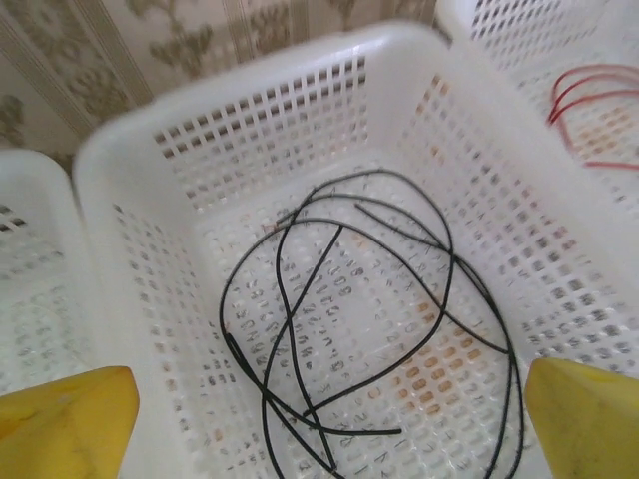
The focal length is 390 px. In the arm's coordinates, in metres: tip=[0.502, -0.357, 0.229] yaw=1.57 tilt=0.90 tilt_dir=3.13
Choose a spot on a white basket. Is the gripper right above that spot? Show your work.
White basket: at (185, 180)
Spot straight below the gripper: (325, 412)
Gap right in the picture ≈ -0.106 m
Gap up in the picture ≈ 0.163 m
Picture right, in the arm's axes = (cos(yaw), sin(yaw)) = (cos(1.57), sin(1.57)) = (0.001, 1.000)
Picture up, in the arm's axes = (-sin(yaw), cos(yaw)) = (-1.000, 0.001)
Move = gap right × picture right + gap up × picture up = -0.106 × (0.001, 1.000) + 0.163 × (-1.000, 0.001) = (-0.163, -0.106) m
New position = tip + move = (0.502, -0.357) + (-0.163, -0.106) = (0.339, -0.463) m
Length of the move = √((-0.163)² + (-0.106)²) = 0.194 m
Lined up (within 0.02 m)? 0.194 ≥ 0.02, so no
